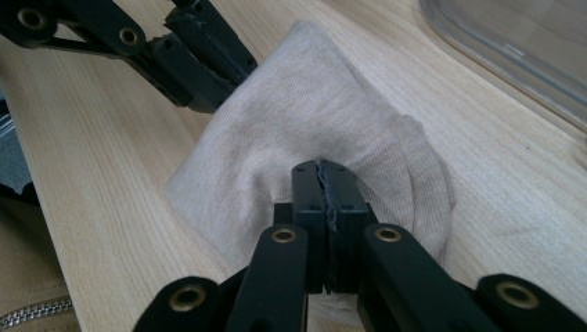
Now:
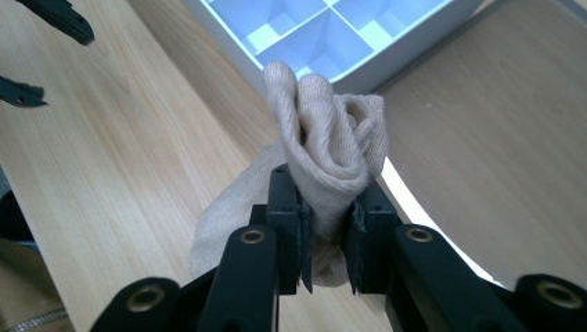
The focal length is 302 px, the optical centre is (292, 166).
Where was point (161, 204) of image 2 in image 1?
hidden
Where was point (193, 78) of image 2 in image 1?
out of view
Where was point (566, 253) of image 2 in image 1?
out of view
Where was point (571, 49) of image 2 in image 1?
out of view
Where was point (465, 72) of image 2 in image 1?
out of view
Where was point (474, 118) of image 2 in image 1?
out of view
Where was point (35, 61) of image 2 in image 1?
out of view
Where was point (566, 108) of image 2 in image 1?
out of view
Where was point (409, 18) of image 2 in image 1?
out of view
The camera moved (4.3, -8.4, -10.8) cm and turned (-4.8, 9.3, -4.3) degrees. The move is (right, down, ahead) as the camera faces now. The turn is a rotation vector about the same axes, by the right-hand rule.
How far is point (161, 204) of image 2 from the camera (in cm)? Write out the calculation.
Match in image 1: hidden, so can't triangulate
Estimated depth: about 24.6 cm
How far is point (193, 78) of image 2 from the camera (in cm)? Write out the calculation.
Match in image 1: out of view, so can't triangulate
Estimated depth: about 27.6 cm
